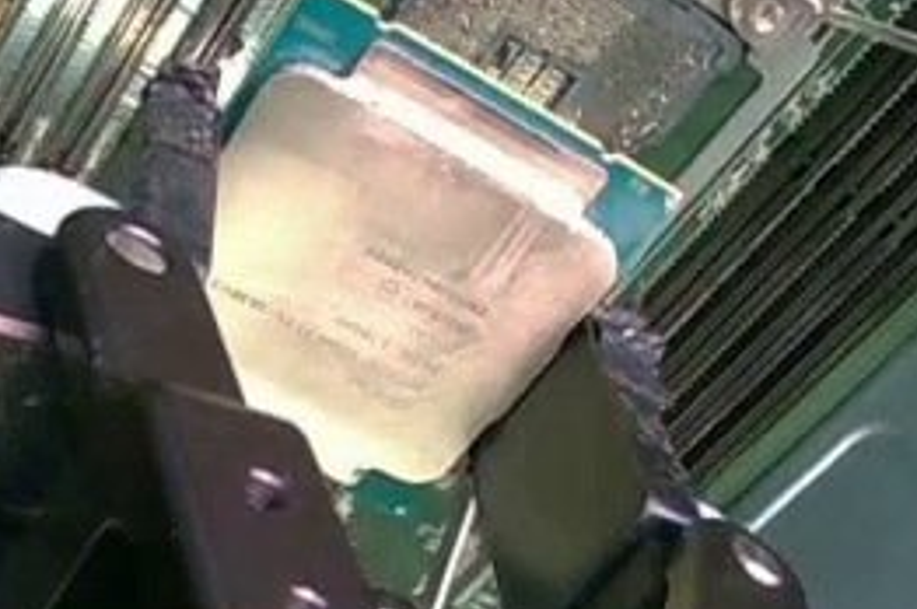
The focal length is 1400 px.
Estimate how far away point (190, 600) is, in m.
0.075
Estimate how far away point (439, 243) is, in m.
0.142
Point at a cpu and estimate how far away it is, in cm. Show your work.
Position in the image: (379, 208)
Edge pixels: (221, 152), (549, 360)
Apparent span = √((549 − 221)² + (360 − 152)²) = 388 px
Physical span ≈ 4.2 cm
Depth = focal length × physical span ÷ apparent span = 1400 × 4.2 ÷ 388 = 15.2 cm
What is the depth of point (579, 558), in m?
0.134
